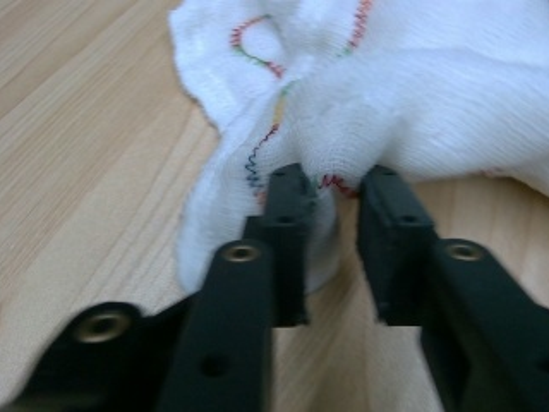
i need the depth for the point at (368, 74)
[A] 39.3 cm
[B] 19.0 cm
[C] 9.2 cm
[C]
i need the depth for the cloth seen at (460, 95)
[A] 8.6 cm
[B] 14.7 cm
[A]
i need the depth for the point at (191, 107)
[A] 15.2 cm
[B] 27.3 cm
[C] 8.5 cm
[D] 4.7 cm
[A]
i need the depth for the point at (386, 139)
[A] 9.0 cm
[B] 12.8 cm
[A]
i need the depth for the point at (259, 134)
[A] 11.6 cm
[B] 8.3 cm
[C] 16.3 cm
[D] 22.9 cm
[A]
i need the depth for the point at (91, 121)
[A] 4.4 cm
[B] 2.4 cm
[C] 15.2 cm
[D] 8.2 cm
[C]
